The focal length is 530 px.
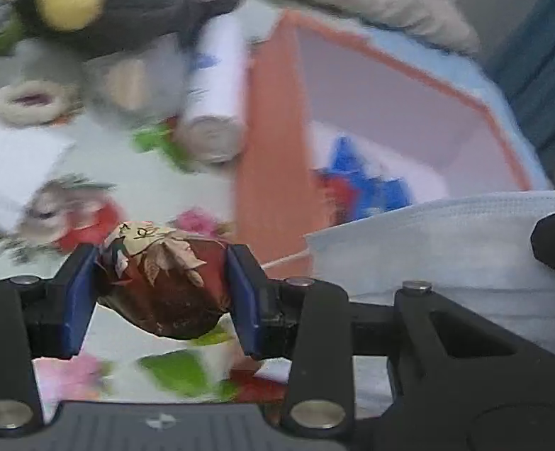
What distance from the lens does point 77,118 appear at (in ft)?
1.457

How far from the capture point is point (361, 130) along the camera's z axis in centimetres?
64.8

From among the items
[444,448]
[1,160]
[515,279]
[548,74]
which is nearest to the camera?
[444,448]

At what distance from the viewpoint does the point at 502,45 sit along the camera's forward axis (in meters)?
2.414

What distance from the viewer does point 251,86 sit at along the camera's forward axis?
0.536 meters

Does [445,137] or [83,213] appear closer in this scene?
[83,213]

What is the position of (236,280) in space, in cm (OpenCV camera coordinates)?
(-1.0, 1.3, 12.9)

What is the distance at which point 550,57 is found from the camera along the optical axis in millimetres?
2271

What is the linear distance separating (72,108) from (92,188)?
0.092 m

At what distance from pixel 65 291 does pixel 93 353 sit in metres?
0.249

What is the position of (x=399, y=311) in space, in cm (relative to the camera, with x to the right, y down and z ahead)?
(2.4, 1.7, 10.1)

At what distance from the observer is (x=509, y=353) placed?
0.274ft

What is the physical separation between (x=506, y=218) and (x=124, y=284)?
145mm

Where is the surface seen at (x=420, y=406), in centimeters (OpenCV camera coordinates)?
(2.0, 2.5, 6.8)

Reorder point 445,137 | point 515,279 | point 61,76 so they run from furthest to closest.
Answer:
point 445,137 > point 61,76 > point 515,279

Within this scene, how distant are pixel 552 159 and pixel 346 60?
2175mm

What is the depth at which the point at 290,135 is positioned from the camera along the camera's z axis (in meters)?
0.411

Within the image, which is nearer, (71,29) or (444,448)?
(444,448)

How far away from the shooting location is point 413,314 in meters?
0.099

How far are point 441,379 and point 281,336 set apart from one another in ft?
0.134

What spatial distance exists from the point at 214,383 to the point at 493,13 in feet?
7.866

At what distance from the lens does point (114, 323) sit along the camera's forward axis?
1.155 feet
